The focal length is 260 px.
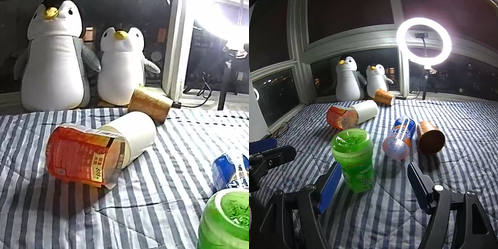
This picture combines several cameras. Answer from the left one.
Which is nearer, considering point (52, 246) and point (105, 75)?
point (52, 246)

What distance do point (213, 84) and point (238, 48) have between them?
134 mm

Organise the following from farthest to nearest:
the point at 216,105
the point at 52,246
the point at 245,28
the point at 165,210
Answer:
1. the point at 216,105
2. the point at 245,28
3. the point at 165,210
4. the point at 52,246

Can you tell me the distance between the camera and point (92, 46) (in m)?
0.68

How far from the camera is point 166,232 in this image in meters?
0.30

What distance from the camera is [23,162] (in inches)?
17.35

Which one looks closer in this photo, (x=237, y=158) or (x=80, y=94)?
(x=237, y=158)

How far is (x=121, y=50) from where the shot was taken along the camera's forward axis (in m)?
0.63

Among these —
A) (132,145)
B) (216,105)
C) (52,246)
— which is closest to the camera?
(52,246)

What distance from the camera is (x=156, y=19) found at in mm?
709

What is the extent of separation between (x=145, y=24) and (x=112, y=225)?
1.903 feet

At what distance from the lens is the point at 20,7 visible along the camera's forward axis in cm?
65.5

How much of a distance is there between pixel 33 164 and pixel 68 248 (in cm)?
19.6

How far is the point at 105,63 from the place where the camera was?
0.65m

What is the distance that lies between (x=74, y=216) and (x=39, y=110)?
1.205ft

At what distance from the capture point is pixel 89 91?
2.229 feet

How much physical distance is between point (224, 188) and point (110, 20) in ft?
1.84

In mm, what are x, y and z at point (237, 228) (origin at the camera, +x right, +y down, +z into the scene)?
(79, 71, 161)

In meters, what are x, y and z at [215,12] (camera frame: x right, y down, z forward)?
(0.234, -0.325, 0.659)

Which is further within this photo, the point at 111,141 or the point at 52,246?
the point at 111,141

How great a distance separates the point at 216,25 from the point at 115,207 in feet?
1.68

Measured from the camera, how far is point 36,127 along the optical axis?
555 millimetres

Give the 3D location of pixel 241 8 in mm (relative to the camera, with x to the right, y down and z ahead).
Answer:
(274, -311, 575)
